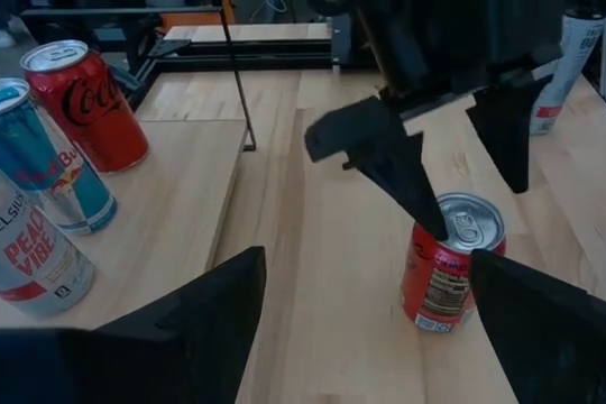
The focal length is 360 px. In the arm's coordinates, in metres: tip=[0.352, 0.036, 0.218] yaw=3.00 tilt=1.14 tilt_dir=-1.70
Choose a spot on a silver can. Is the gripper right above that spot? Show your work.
Silver can: pixel (39, 273)
Going straight down, the gripper lands: below the image
Offset right in the image ≈ -0.237 m
Offset up in the image ≈ 0.086 m
Image right, in the arm's axes = (cos(yaw), sin(yaw)) = (cos(3.00), sin(3.00)) = (-0.990, 0.141)
Image up, in the arm's axes = (-sin(yaw), cos(yaw)) = (-0.141, -0.990)
Move = offset right · image right + offset up · image up = -0.237 · (-0.990, 0.141) + 0.086 · (-0.141, -0.990) = (0.223, -0.119) m
Goal = tip + move = (0.352, 0.036) + (0.223, -0.119) = (0.575, -0.083) m
Distance to move = √(0.223² + (-0.119)²) = 0.253 m
Lined up (within 0.02 m)? 0.253 ≥ 0.02, so no
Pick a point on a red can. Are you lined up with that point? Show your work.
Red can: pixel (74, 88)
Going straight down, the gripper lands: below the image
Offset right in the image ≈ -0.255 m
Offset up in the image ≈ 0.239 m
Image right, in the arm's axes = (cos(yaw), sin(yaw)) = (cos(3.00), sin(3.00)) = (-0.990, 0.141)
Image up, in the arm's axes = (-sin(yaw), cos(yaw)) = (-0.141, -0.990)
Move = offset right · image right + offset up · image up = -0.255 · (-0.990, 0.141) + 0.239 · (-0.141, -0.990) = (0.219, -0.273) m
Goal = tip + move = (0.352, 0.036) + (0.219, -0.273) = (0.571, -0.237) m
Distance to move = √(0.219² + (-0.273)²) = 0.350 m
Lined up (within 0.02 m)? 0.350 ≥ 0.02, so no
